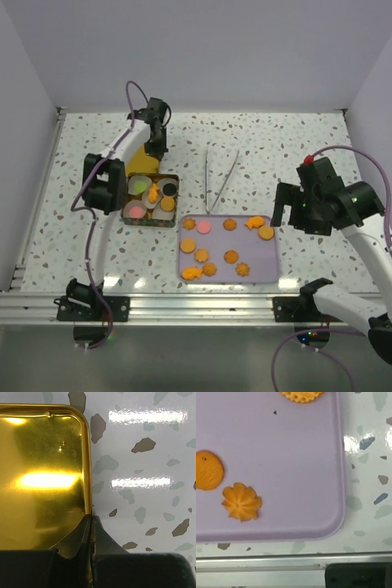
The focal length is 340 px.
Of the aluminium rail seen at (267, 578) and pixel (299, 463), which one is farther from the camera?
aluminium rail seen at (267, 578)
Guess how far pixel (264, 547) is from the lens. Answer in centimeters.
38.2
What's the distance from my viewpoint to pixel (261, 395)? Answer in centimeters.
32.0
Tell me the distance from the camera to pixel (202, 504). Answer in centimeters.
37.0
